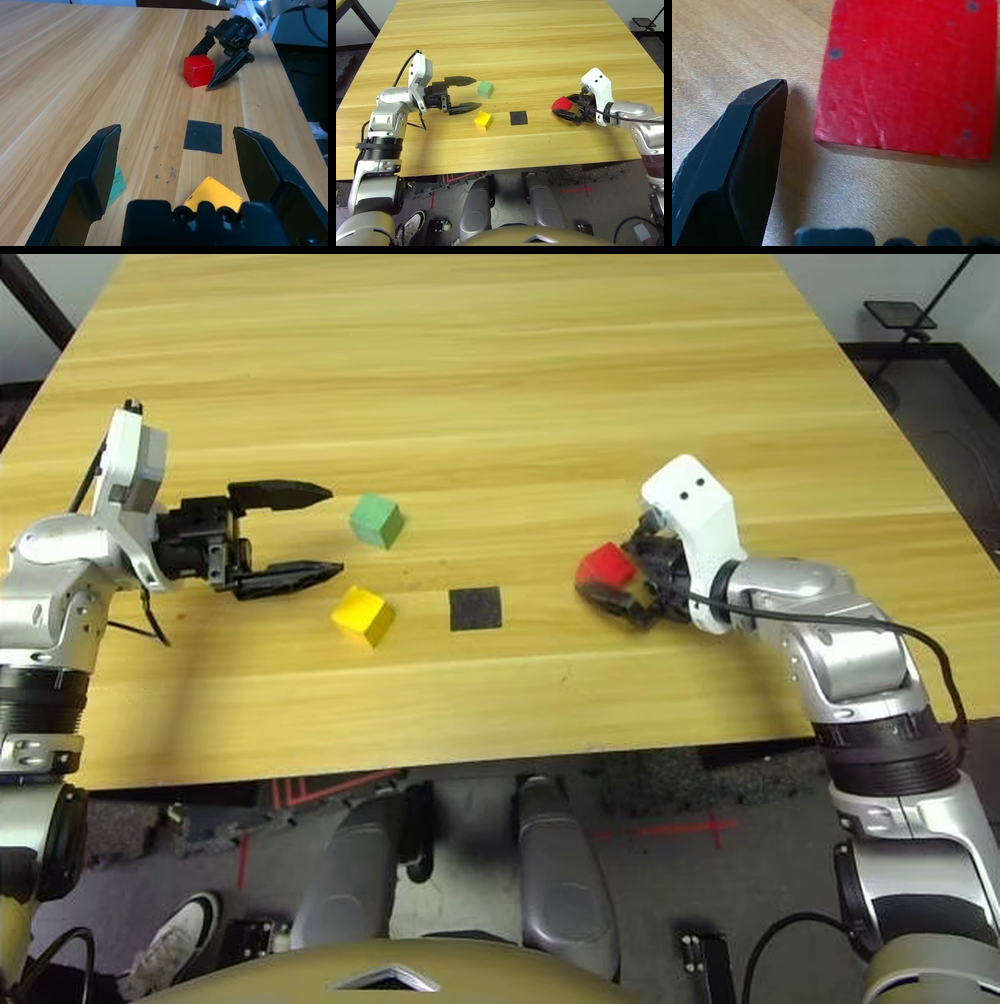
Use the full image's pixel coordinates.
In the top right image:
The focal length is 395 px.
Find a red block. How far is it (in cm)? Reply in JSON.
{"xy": [908, 68], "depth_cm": 10.2}
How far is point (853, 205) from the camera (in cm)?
12.6
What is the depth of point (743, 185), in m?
0.089
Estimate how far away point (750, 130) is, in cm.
9.7
